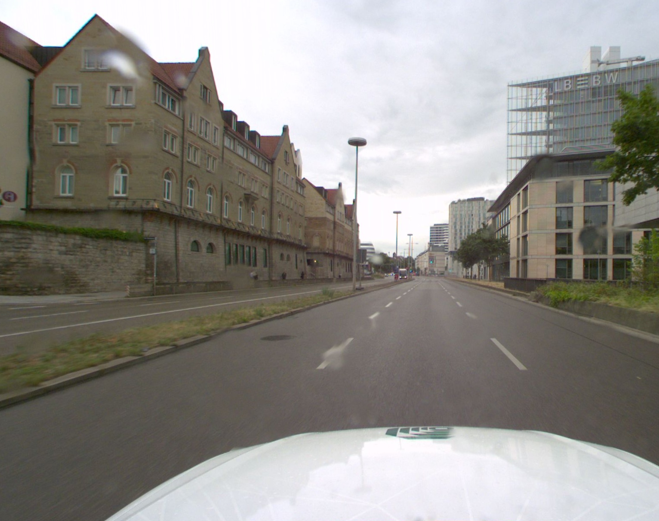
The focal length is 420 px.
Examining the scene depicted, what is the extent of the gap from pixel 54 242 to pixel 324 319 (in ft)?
67.4

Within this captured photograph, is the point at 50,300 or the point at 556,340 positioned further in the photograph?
the point at 50,300

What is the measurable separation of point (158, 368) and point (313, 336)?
12.2ft

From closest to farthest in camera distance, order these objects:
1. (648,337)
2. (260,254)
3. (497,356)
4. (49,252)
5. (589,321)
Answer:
(497,356) < (648,337) < (589,321) < (49,252) < (260,254)

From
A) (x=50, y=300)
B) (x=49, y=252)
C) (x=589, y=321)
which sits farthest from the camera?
(x=49, y=252)

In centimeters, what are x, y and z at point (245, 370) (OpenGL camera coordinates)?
(-122, -170, -686)

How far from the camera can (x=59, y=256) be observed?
2767cm

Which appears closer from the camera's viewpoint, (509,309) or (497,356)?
(497,356)

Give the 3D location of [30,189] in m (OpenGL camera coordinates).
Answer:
(-22.17, 5.35, -37.63)

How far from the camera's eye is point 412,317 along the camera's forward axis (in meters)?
13.6

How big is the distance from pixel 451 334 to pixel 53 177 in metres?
37.0

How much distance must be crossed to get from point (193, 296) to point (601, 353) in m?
28.9

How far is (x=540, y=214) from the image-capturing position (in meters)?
55.7

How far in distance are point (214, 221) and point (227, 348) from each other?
121ft

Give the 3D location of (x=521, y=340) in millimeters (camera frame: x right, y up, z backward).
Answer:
(4111, -1697, -8256)

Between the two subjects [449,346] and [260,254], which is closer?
[449,346]

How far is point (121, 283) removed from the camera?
32.2 m

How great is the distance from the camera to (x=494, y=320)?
12025 millimetres

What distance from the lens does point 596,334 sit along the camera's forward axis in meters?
8.59

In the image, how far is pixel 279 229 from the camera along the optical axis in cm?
6036

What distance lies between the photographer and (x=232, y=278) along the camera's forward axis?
47.0 metres

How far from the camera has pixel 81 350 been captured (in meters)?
8.24

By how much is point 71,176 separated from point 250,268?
1928 cm
